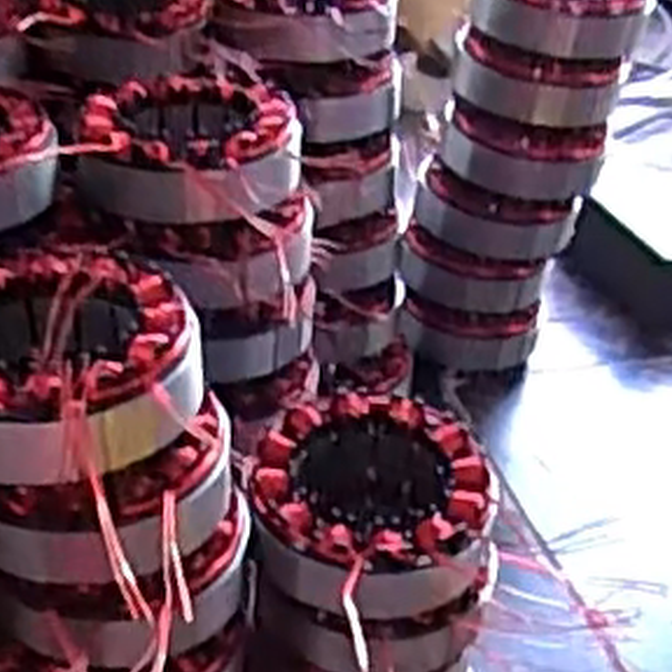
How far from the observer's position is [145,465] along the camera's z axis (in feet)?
1.249

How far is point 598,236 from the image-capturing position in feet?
2.785

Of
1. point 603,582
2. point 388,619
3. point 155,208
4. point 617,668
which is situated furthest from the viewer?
point 603,582

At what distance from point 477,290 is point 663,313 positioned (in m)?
0.158

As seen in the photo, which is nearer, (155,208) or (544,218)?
(155,208)

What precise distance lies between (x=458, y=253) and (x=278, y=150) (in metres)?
0.248

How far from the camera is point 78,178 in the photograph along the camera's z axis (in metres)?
0.523

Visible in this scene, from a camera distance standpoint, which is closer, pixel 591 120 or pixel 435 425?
pixel 435 425

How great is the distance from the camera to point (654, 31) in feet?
4.062

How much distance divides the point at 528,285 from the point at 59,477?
448 mm

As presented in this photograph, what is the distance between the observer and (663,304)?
0.839 meters

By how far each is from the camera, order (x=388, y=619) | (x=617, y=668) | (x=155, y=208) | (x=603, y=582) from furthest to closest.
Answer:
(x=603, y=582) > (x=617, y=668) > (x=155, y=208) > (x=388, y=619)

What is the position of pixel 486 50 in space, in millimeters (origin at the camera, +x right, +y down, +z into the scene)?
(76, -145, 685)

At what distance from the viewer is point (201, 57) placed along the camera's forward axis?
0.605 meters

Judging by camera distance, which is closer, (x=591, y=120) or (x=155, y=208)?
(x=155, y=208)

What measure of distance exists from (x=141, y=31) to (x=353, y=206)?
0.426ft

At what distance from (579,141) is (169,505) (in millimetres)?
397

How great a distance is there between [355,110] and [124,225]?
171 millimetres

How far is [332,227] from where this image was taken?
0.644 metres

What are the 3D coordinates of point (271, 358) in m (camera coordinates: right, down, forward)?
(-0.027, 0.010, 0.552)

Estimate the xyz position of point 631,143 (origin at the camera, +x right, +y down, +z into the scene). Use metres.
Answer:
(0.239, -0.155, 1.099)

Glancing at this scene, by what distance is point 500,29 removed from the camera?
669mm

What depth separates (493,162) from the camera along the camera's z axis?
0.701m
